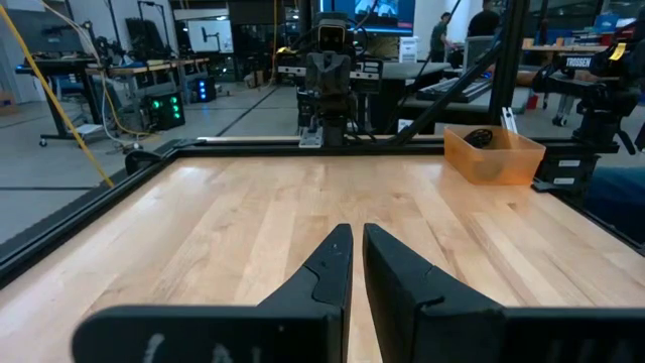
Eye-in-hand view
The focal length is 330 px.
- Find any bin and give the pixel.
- [494, 154]
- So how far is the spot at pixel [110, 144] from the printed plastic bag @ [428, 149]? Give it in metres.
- can't see any printed plastic bag
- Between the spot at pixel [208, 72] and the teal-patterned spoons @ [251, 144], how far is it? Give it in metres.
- not in the image
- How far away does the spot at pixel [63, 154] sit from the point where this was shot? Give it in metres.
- 3.52 metres
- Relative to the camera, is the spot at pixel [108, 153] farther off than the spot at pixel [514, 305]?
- yes
